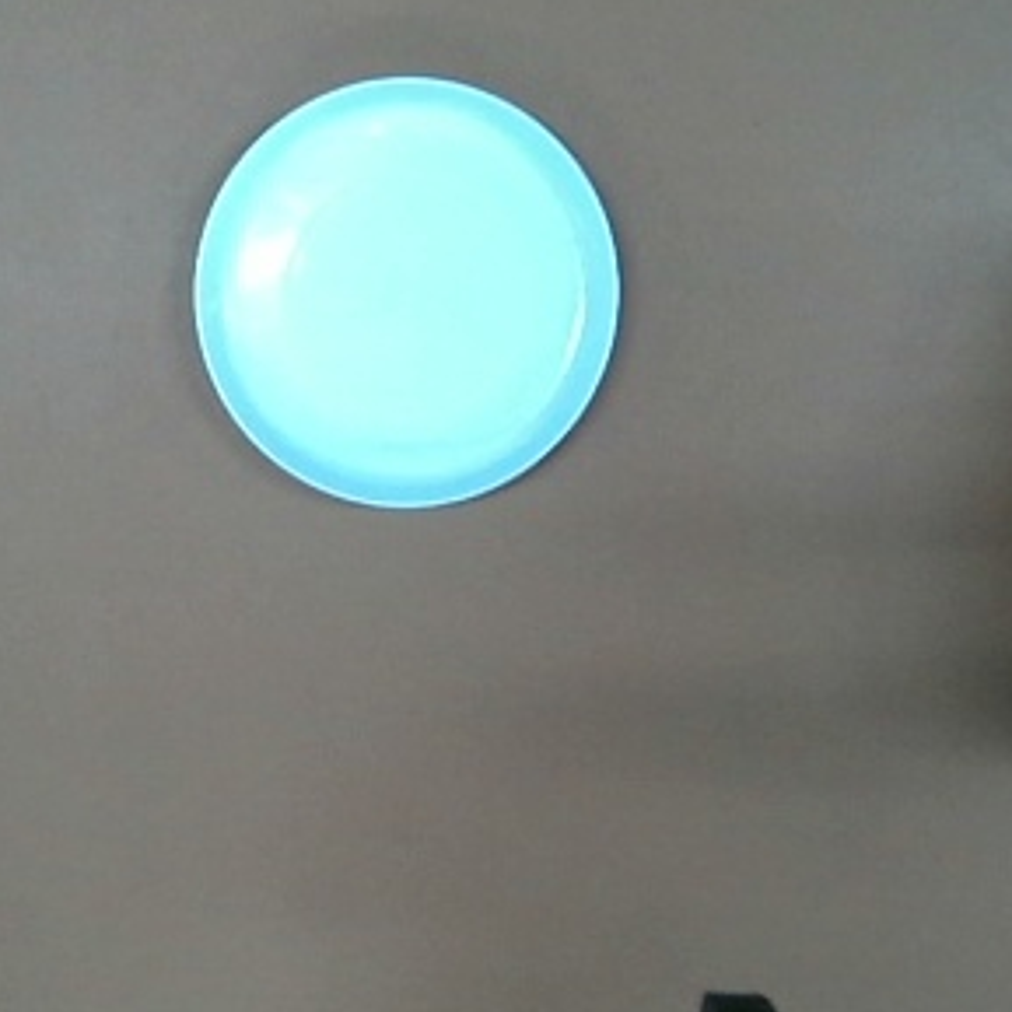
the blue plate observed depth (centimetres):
60.1
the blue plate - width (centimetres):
18.4
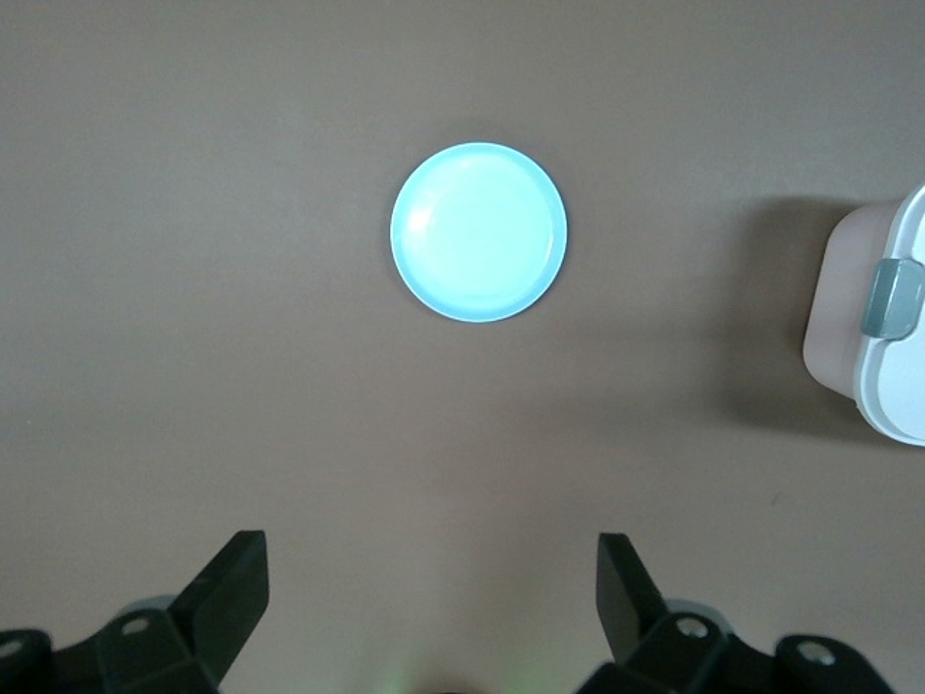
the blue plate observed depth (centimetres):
59.3
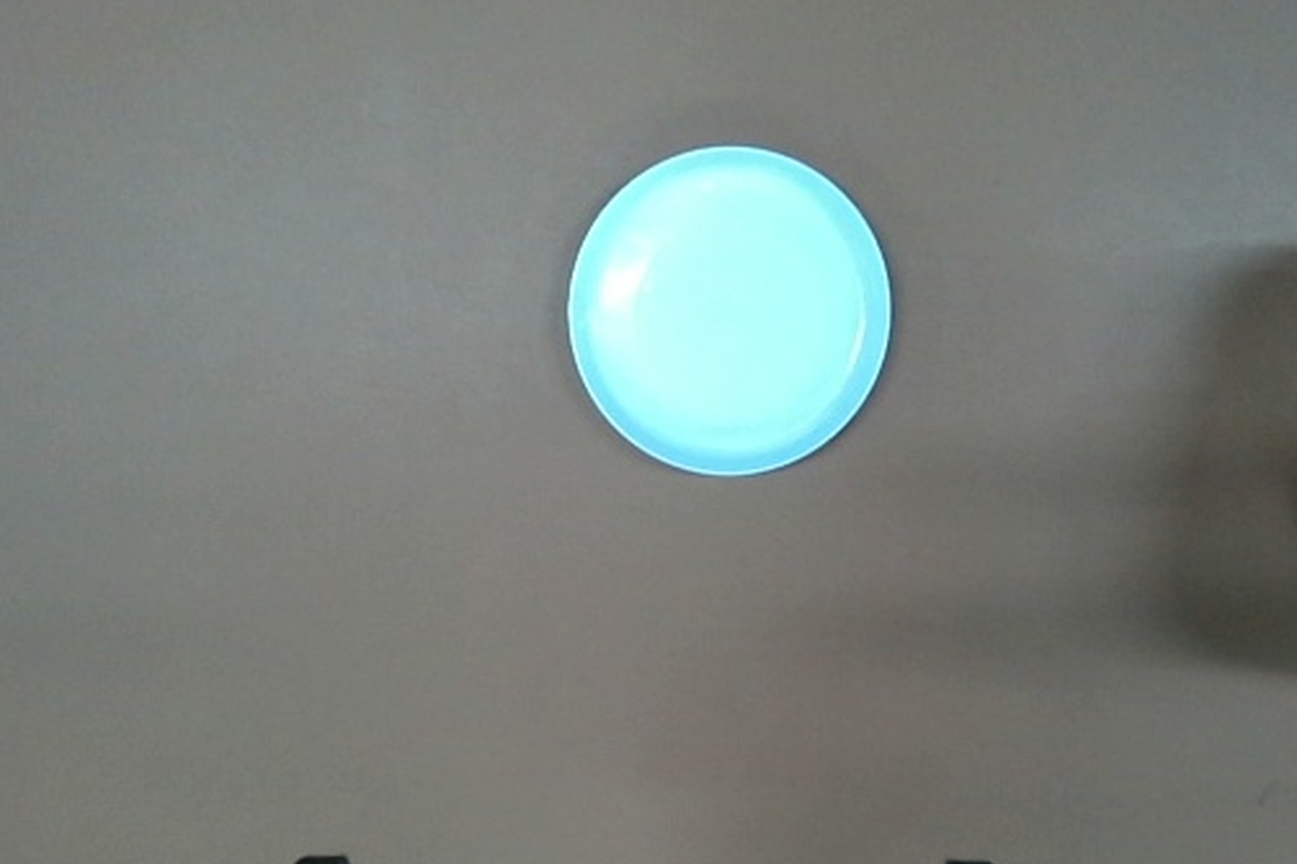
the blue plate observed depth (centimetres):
57.9
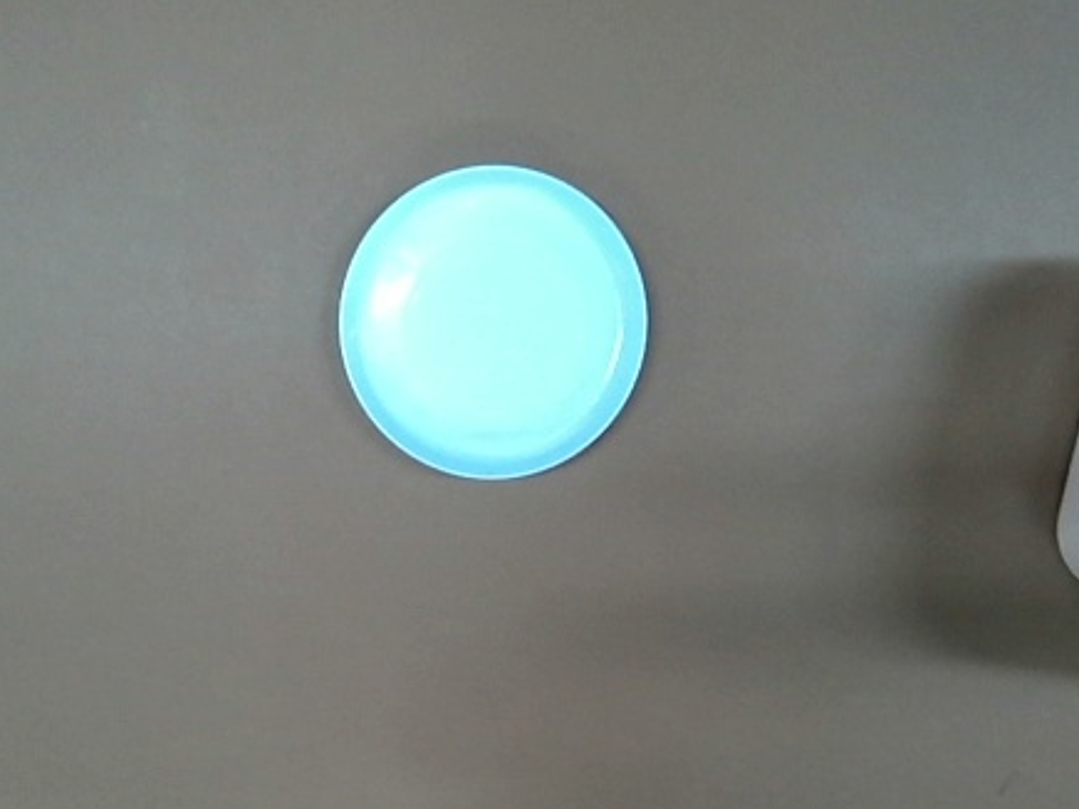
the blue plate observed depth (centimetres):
58.1
